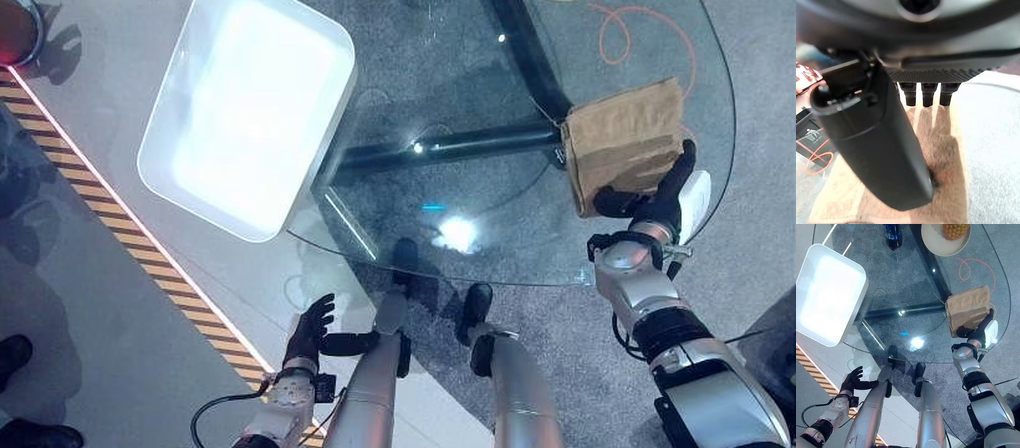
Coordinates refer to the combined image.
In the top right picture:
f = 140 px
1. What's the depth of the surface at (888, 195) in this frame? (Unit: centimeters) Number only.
8.9
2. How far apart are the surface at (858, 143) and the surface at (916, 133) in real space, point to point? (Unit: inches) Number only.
3.0
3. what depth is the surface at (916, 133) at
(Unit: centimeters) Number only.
13.1
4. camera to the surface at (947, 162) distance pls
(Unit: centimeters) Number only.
11.8
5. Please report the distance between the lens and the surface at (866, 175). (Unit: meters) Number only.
0.073
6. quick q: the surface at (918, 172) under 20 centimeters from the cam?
Yes.
